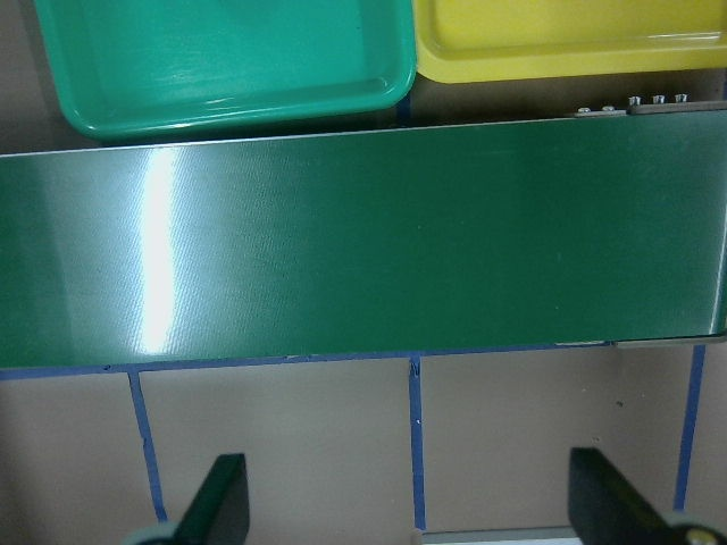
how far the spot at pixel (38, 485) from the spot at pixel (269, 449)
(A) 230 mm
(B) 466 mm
(A) 230 mm
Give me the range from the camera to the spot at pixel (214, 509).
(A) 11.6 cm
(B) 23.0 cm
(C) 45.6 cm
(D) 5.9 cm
(A) 11.6 cm
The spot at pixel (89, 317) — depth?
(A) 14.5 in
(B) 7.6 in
(A) 14.5 in
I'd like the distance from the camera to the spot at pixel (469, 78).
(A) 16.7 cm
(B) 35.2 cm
(B) 35.2 cm
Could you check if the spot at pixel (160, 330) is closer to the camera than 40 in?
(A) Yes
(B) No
(A) Yes
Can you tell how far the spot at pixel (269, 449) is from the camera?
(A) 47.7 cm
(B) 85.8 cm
(A) 47.7 cm
